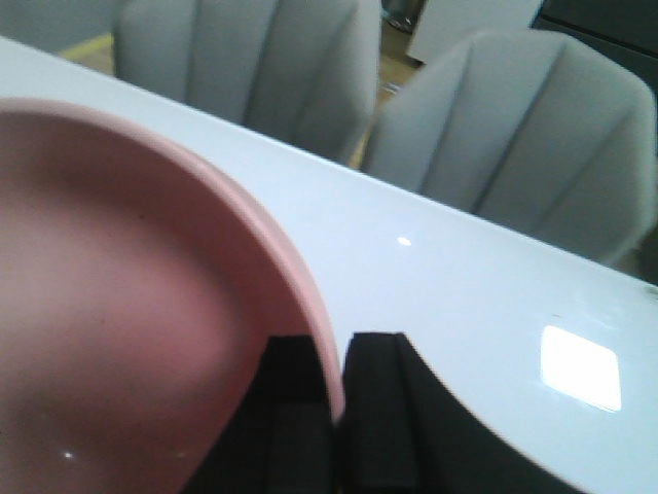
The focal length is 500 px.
Q: depth from camera for pixel (154, 159)
Measure in meters.
A: 0.115 m
Q: distance from camera to pixel (457, 54) in meters?
A: 0.857 m
Q: Say which is more distant from the camera: pixel (371, 403) or pixel (173, 408).
A: pixel (173, 408)
Q: in the picture how much farther away pixel (22, 81) is than pixel (22, 418)
Measure in meters.
A: 0.529 m
Q: Q: distance between pixel (371, 403) and pixel (457, 54) in meters?
A: 0.861 m
Q: Could you estimate how far pixel (362, 420) is from the camera in meters?
A: 0.090 m
